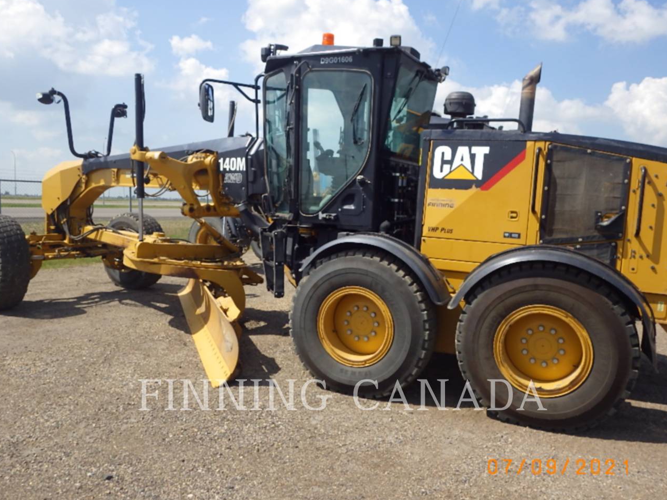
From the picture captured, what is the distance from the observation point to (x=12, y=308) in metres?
6.40

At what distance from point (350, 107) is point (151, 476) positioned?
3.19m

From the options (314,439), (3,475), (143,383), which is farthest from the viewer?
(143,383)

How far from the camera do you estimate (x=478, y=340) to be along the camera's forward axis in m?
3.74

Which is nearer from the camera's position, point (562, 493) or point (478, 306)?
point (562, 493)

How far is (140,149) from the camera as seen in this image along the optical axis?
19.0ft

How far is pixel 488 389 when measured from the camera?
147 inches

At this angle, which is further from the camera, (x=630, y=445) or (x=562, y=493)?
(x=630, y=445)

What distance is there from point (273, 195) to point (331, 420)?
2.35 metres

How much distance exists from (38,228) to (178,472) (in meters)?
14.9

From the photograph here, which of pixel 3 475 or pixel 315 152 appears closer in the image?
pixel 3 475

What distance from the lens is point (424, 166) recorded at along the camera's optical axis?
4.22 metres

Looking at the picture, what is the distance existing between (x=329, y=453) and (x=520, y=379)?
143 centimetres

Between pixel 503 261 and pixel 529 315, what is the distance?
1.34 feet

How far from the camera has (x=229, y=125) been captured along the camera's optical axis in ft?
19.8

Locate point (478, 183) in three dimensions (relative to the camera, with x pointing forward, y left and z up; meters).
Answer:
(4.05, -1.10, 0.50)

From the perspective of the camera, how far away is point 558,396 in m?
3.58

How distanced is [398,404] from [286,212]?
209 cm

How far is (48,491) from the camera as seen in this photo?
2.72 meters

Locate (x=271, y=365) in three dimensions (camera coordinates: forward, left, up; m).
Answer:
(4.79, 0.56, -1.03)

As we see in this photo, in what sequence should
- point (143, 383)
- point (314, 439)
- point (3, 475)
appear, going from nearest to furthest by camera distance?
1. point (3, 475)
2. point (314, 439)
3. point (143, 383)

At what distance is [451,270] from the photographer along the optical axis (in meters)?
4.21

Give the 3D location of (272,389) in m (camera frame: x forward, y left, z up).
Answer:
(4.23, 0.48, -1.10)
